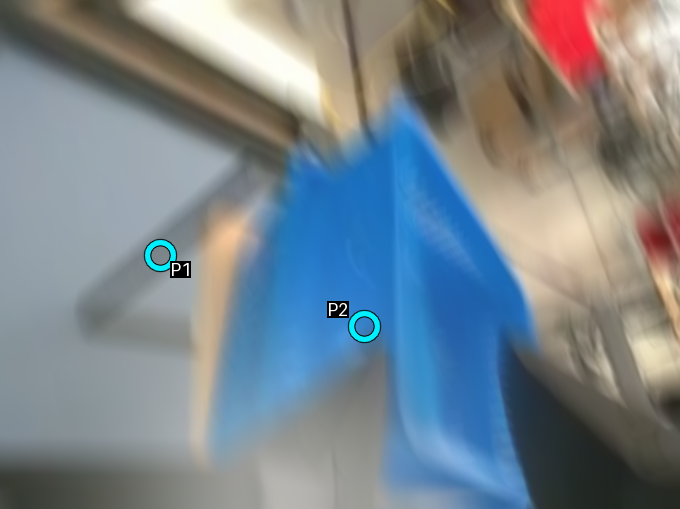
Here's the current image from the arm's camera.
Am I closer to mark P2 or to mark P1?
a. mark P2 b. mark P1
a
